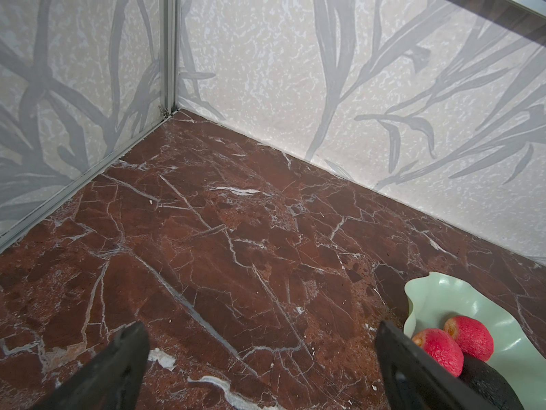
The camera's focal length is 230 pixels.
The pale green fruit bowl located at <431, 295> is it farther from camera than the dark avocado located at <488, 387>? Yep.
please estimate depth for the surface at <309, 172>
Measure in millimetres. 566 mm.
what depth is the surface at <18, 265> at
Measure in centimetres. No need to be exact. 25 cm.
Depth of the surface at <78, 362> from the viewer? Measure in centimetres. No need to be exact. 22 cm.
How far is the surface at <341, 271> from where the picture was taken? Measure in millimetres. 404 mm.
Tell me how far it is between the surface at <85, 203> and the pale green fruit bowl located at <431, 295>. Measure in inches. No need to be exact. 22 in.
